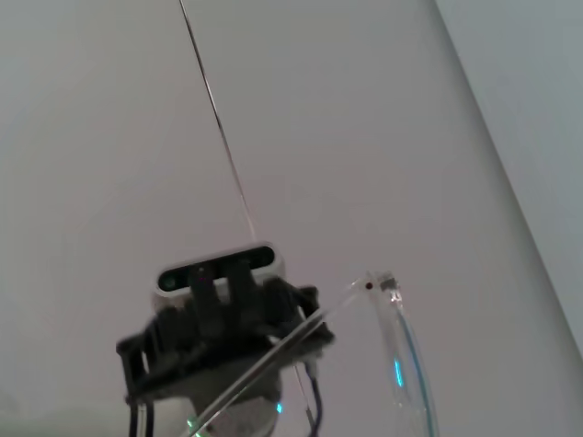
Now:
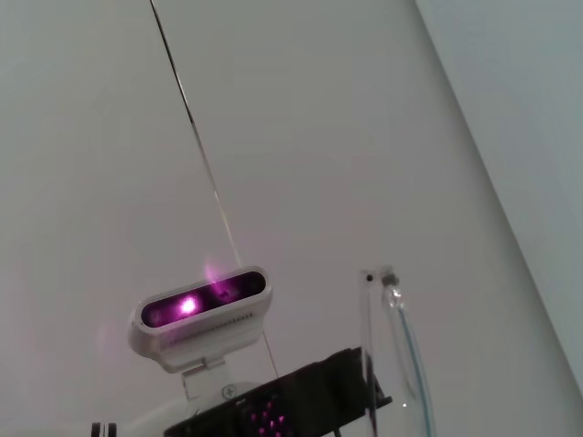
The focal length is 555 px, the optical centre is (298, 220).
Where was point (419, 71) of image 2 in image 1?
[442, 76]
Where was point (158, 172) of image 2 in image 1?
[186, 171]
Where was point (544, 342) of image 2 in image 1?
[562, 346]
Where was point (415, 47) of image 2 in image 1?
[437, 53]
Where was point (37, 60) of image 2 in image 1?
[72, 61]
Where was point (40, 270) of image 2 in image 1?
[71, 263]
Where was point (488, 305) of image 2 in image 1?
[507, 308]
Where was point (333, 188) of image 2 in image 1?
[355, 189]
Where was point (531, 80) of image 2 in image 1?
[553, 86]
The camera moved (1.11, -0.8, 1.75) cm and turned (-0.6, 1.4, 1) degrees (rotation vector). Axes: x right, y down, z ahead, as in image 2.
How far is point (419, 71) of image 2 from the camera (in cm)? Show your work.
Match in image 1: (442, 76)
Lens distortion: small
Without the rotation = (442, 76) rotated by (0.6, -1.4, -1) degrees = (425, 68)
Shift in x = 425 - 419 = 6 px, too small to triangulate
Depth ~ 78.0 cm
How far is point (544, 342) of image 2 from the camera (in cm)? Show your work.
Match in image 1: (562, 346)
Lens distortion: small
Without the rotation = (562, 346) rotated by (0.6, -1.4, -1) degrees = (547, 334)
Shift in y = 334 - 342 = -8 px, too small to triangulate
Depth ~ 76.7 cm
